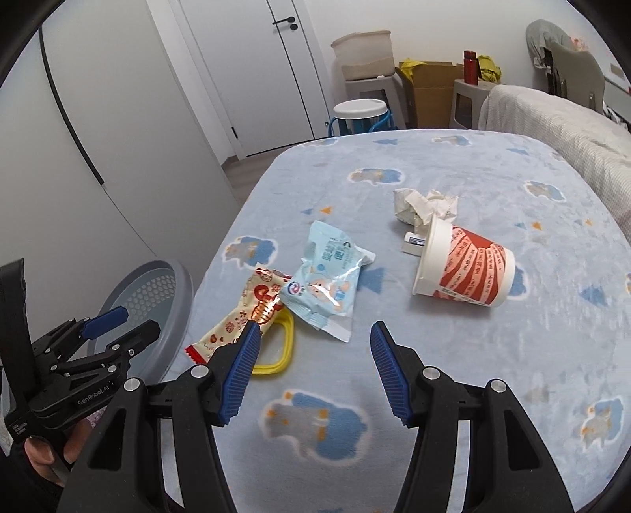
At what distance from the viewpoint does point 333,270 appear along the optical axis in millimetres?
214

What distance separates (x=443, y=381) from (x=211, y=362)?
0.09 m

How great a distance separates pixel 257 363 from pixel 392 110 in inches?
56.40

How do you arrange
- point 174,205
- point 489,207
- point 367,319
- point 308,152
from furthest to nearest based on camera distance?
point 174,205 → point 308,152 → point 489,207 → point 367,319

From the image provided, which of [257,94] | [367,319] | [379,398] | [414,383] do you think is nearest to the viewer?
[414,383]

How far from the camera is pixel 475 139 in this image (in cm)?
38.2

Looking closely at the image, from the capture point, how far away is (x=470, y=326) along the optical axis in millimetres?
176

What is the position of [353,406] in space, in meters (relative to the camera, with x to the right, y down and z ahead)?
(0.029, 0.110, 0.164)

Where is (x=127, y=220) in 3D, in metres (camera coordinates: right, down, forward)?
(-0.541, -0.126, 0.530)

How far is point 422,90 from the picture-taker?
1.00 m

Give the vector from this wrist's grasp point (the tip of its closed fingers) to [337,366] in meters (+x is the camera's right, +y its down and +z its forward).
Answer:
(0.017, 0.049, 0.061)

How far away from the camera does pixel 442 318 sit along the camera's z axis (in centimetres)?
19.0

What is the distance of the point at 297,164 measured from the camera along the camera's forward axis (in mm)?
462

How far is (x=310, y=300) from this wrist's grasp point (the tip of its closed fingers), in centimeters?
6.9

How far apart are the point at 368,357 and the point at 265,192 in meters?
0.34

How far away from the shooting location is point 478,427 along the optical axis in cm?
5.3

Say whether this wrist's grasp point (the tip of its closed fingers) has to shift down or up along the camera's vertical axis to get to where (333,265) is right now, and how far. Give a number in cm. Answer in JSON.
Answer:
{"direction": "up", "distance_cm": 3.5}

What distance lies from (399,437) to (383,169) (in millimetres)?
370

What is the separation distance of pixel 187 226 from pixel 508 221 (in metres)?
0.90

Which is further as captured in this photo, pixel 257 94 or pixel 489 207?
pixel 257 94

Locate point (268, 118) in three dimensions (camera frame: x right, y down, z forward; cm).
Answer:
(-36.7, -113.2, 160.9)

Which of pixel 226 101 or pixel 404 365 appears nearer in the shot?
pixel 404 365

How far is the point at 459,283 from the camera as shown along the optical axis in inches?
6.36

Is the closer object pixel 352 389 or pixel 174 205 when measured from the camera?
pixel 352 389

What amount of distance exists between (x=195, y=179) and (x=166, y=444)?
2.903 ft

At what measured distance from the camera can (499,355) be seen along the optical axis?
0.491 feet

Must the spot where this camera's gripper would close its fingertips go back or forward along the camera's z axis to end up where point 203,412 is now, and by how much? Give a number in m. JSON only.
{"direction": "back", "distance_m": 0.073}
